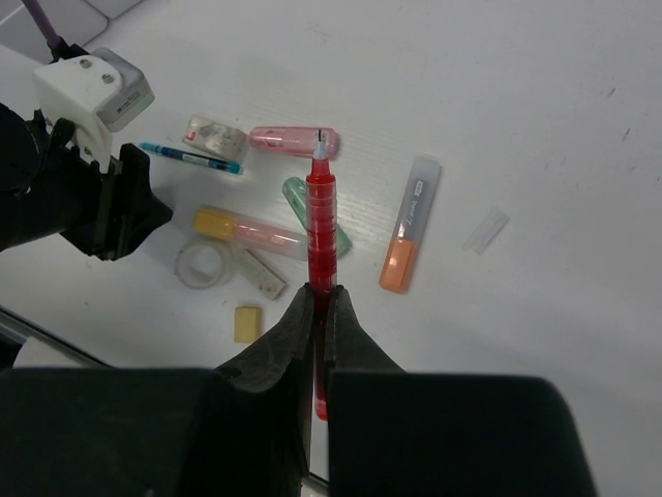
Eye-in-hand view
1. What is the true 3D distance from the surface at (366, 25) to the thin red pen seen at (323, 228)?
Straight line: 0.319 m.
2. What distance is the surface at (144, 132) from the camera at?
Roughly 0.421 m.
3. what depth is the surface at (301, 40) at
It's roughly 0.389 m from the lens.
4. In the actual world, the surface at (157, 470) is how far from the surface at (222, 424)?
Just about 0.010 m.
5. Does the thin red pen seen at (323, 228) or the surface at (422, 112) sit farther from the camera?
The surface at (422, 112) is the farther one.
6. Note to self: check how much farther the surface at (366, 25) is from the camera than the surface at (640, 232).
Depth difference is 0.059 m.
